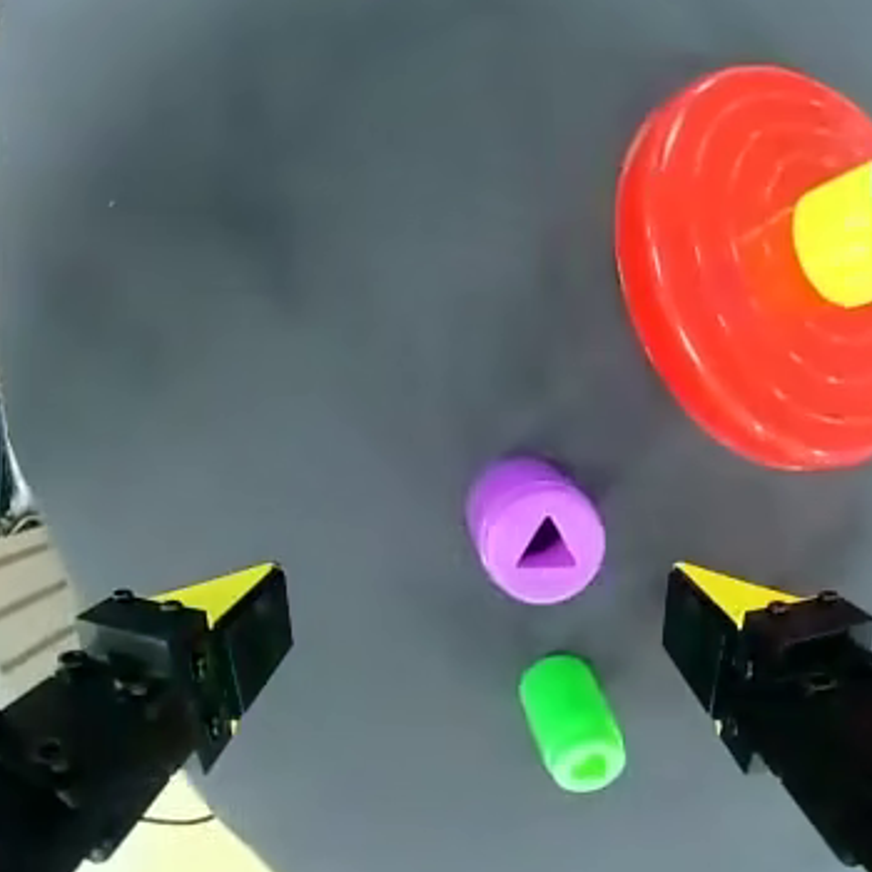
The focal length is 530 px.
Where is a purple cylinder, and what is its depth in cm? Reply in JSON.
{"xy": [534, 524], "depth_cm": 12.4}
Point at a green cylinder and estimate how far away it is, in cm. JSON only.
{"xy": [571, 723], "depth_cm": 13.6}
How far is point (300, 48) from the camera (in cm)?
17.4
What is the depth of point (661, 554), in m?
0.179
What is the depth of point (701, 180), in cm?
16.2
